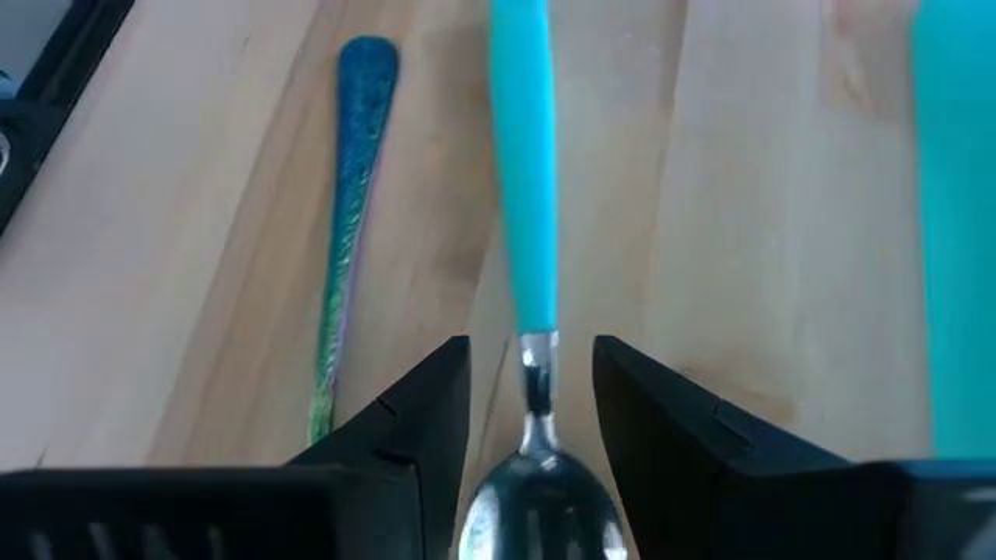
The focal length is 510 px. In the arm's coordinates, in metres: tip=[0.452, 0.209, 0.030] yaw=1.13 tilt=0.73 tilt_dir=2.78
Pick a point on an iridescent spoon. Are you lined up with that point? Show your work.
Iridescent spoon: at (346, 235)
Where the gripper would land if it went straight down: (543, 375)
Offset right in the picture ≈ -0.052 m
Offset up in the picture ≈ 0.038 m
Picture right, in the arm's axes = (cos(yaw), sin(yaw)) = (cos(1.13), sin(1.13)) = (0.427, 0.904)
Picture up, in the arm's axes = (-sin(yaw), cos(yaw)) = (-0.904, 0.427)
Move = offset right × picture right + offset up × picture up = -0.052 × (0.427, 0.904) + 0.038 × (-0.904, 0.427) = (-0.057, -0.031) m
New position = tip + move = (0.452, 0.209) + (-0.057, -0.031) = (0.395, 0.178) m
Distance to move = √((-0.057)² + (-0.031)²) = 0.065 m
Lined up (within 0.02 m)? 0.065 ≥ 0.02, so no
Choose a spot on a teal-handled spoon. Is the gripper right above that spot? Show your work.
Teal-handled spoon: at (526, 263)
Where the gripper would land if it went straight down: (543, 375)
Offset right in the picture ≈ -0.003 m
Offset up in the picture ≈ 0.026 m
Picture right, in the arm's axes = (cos(yaw), sin(yaw)) = (cos(1.13), sin(1.13)) = (0.427, 0.904)
Picture up, in the arm's axes = (-sin(yaw), cos(yaw)) = (-0.904, 0.427)
Move = offset right × picture right + offset up × picture up = -0.003 × (0.427, 0.904) + 0.026 × (-0.904, 0.427) = (-0.025, 0.008) m
New position = tip + move = (0.452, 0.209) + (-0.025, 0.008) = (0.427, 0.217) m
Distance to move = √((-0.025)² + 0.008²) = 0.026 m
Lined up (within 0.02 m)? 0.026 ≥ 0.02, so no
